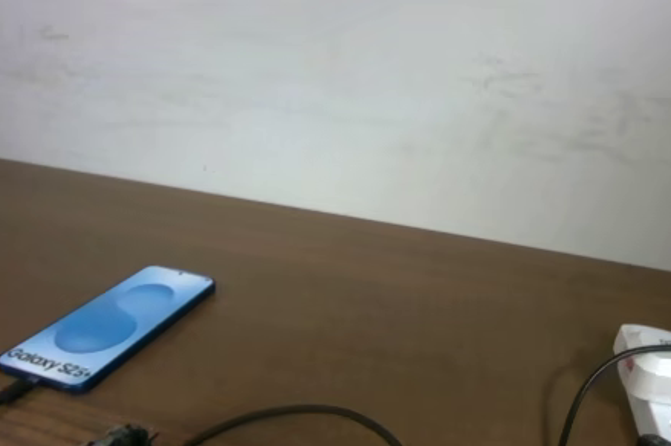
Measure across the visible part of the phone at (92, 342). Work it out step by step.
Physical size: about 15.6 cm
Edge pixels: (32, 379), (202, 276)
Size in the image = sqrt((202 - 32)^2 + (379 - 276)^2) = 199 px
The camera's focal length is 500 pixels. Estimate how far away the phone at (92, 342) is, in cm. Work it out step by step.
Depth = focal length * physical size / size in the image = 500 * 15.6 / 199 = 39.2 cm
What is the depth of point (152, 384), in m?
0.34
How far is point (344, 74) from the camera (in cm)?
56.8
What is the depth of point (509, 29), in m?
0.52
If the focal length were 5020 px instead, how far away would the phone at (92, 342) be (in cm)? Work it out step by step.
Depth = focal length * physical size / size in the image = 5020 * 15.6 / 199 = 393.5 cm
